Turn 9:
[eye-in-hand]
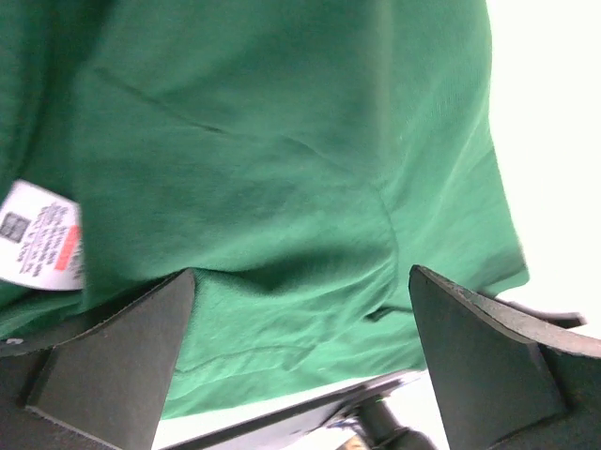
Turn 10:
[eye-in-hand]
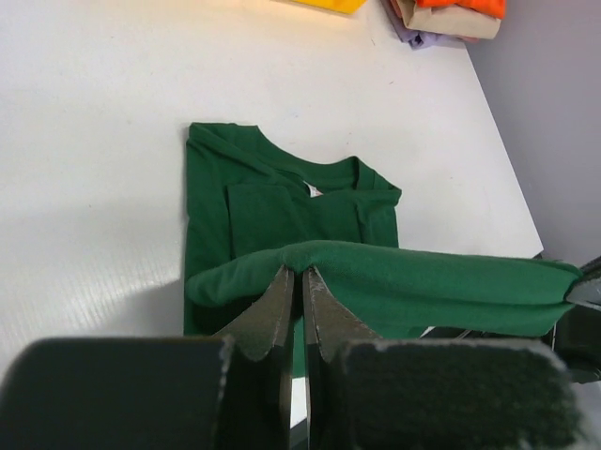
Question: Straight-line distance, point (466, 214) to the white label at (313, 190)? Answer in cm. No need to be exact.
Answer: Approximately 30 centimeters.

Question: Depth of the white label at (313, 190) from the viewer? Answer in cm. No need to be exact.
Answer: Approximately 40 centimeters.

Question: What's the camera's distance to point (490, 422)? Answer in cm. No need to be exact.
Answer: Approximately 3 centimeters.

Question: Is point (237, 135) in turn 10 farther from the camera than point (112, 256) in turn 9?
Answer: Yes.

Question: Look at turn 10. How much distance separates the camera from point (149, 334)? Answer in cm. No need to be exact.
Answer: Approximately 29 centimeters.

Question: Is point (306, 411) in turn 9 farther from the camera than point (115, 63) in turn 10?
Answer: Yes.

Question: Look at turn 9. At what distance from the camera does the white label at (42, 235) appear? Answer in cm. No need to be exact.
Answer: Approximately 10 centimeters.

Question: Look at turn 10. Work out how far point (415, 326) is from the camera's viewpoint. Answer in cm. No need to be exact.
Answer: Approximately 19 centimeters.

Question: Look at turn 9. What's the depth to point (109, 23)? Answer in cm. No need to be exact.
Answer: Approximately 8 centimeters.

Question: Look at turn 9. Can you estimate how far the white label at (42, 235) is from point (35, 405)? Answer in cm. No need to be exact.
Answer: Approximately 6 centimeters.

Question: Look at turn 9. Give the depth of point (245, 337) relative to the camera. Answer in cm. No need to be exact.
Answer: Approximately 20 centimeters.

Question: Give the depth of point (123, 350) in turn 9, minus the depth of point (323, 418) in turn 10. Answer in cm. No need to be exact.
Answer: 4 centimeters.

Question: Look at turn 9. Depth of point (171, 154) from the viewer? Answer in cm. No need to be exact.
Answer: Approximately 11 centimeters.

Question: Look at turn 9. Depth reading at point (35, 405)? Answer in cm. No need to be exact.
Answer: Approximately 6 centimeters.

